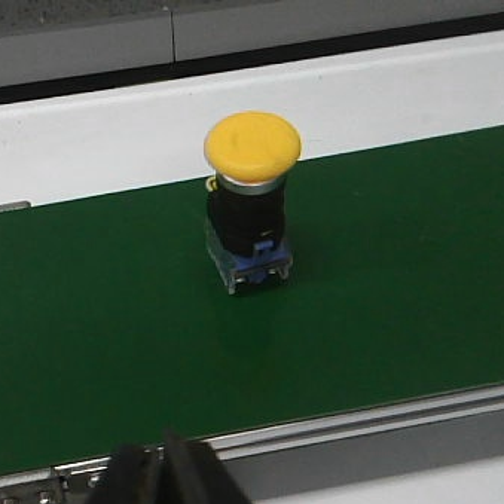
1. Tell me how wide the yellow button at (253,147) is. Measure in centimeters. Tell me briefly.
About 3.6 centimetres, judging by the image.
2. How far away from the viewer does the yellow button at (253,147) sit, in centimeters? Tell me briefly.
Estimated at 27.9 centimetres.
